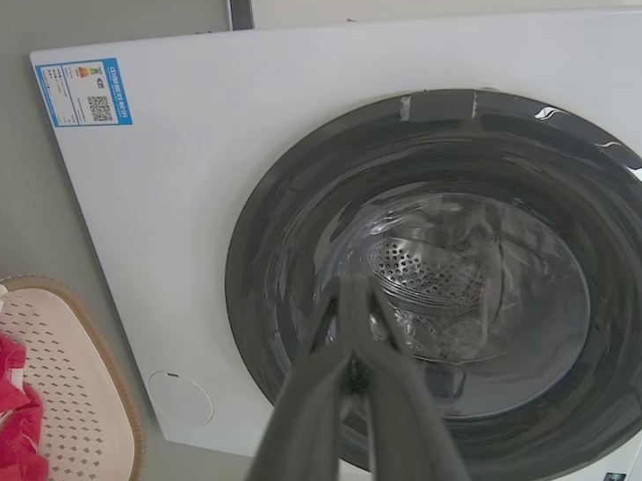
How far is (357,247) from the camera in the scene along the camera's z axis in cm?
48.2

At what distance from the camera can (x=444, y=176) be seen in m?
0.408

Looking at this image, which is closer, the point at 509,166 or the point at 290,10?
the point at 509,166

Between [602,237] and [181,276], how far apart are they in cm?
47.2

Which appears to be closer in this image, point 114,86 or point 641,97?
point 641,97

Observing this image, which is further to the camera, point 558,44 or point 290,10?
point 290,10

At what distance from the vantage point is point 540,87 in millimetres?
361

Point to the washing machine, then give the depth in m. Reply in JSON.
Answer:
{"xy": [193, 183], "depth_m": 0.491}

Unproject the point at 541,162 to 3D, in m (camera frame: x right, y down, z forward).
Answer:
(0.191, -0.068, 0.359)

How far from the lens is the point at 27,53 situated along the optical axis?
504mm

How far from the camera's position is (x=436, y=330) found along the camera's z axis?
50.6 cm

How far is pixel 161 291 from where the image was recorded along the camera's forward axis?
1.880 ft

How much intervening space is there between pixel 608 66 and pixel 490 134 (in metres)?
0.111

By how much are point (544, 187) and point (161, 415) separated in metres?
0.642

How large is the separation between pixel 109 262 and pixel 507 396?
526mm

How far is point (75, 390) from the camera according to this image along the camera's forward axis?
475mm

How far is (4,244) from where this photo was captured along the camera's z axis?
0.483 meters

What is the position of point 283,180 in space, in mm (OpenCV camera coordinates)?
(-38, -60, 439)
